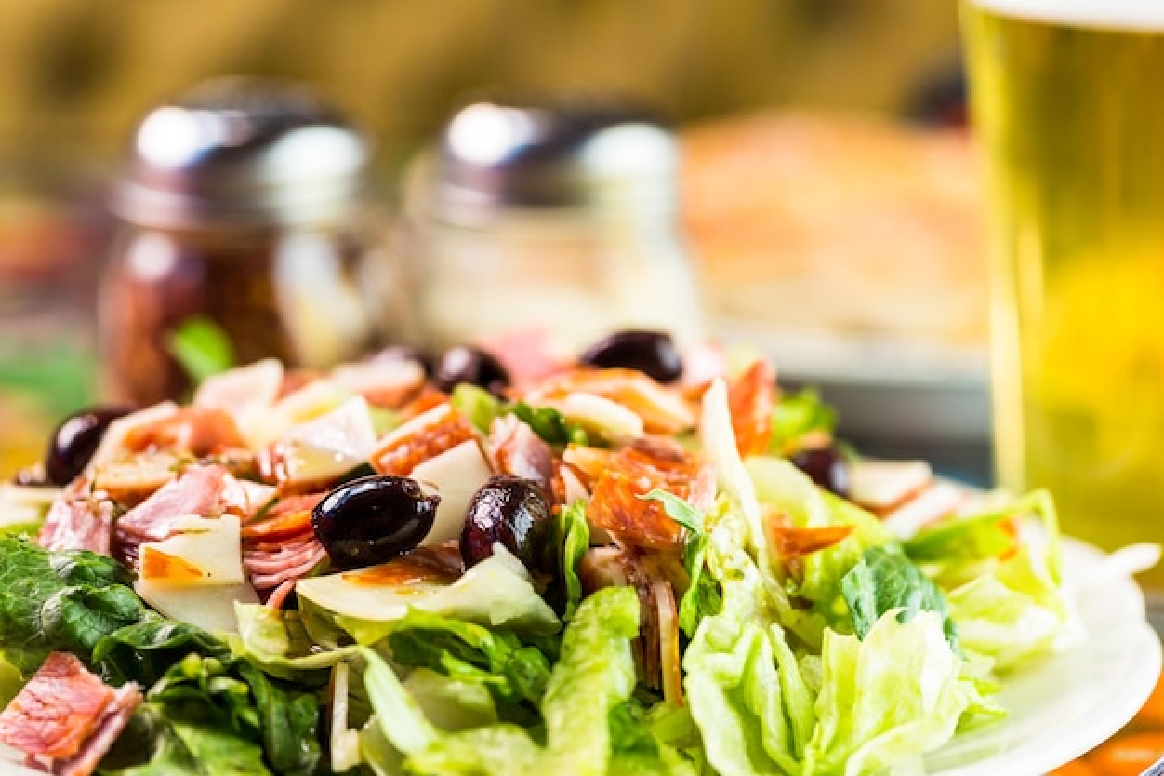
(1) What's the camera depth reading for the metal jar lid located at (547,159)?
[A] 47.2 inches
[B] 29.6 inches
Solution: B
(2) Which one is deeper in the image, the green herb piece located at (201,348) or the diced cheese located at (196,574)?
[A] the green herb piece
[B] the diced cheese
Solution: A
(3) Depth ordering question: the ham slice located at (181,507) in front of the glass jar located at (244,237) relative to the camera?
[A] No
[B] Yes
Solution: B
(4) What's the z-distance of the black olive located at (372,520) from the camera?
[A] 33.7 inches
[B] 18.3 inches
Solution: B
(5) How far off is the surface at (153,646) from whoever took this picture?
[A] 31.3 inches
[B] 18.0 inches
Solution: B
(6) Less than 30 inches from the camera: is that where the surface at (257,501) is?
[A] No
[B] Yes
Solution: B
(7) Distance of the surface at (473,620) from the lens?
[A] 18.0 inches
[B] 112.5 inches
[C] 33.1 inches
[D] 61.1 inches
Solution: A
